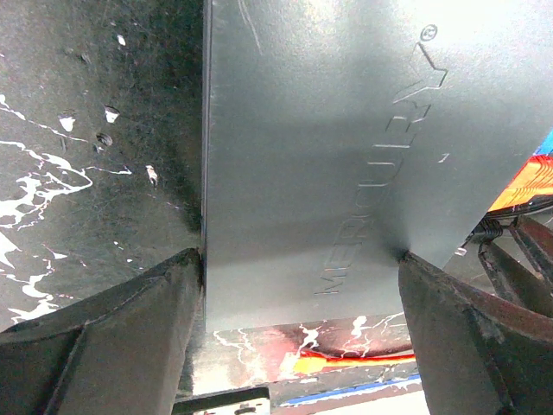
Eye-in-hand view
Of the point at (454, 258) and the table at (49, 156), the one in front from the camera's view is the table at (49, 156).
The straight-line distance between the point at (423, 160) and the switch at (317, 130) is 3.5 cm.
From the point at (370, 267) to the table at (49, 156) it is 11.5 cm.
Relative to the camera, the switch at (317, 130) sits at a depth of 9.4 cm.
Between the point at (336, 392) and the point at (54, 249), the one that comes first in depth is the point at (54, 249).
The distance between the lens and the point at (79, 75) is 10.0 cm.
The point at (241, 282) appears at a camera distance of 14.0 cm.
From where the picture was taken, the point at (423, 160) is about 10.6 cm away.
